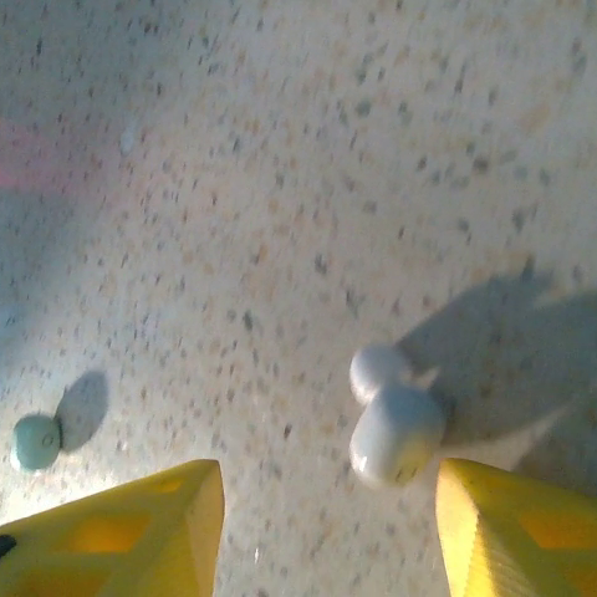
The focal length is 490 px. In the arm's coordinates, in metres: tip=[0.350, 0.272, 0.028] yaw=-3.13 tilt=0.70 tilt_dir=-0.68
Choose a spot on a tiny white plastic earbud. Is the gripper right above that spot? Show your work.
Tiny white plastic earbud: at (378, 366)
Where the gripper would land: (348, 471)
Gap right in the picture ≈ 0.003 m
Gap up in the picture ≈ 0.021 m
Picture right, in the arm's axes = (cos(yaw), sin(yaw)) = (cos(-3.13), sin(-3.13)) = (-1.000, -0.012)
Picture up, in the arm's axes = (-sin(yaw), cos(yaw)) = (0.012, -1.000)
Move = gap right × picture right + gap up × picture up = 0.003 × (-1.000, -0.012) + 0.021 × (0.012, -1.000) = (-0.003, -0.021) m
New position = tip + move = (0.350, 0.272) + (-0.003, -0.021) = (0.347, 0.251) m
Length of the move = √((-0.003)² + (-0.021)²) = 0.021 m
Lined up (within 0.02 m)? 0.021 ≥ 0.02, so no
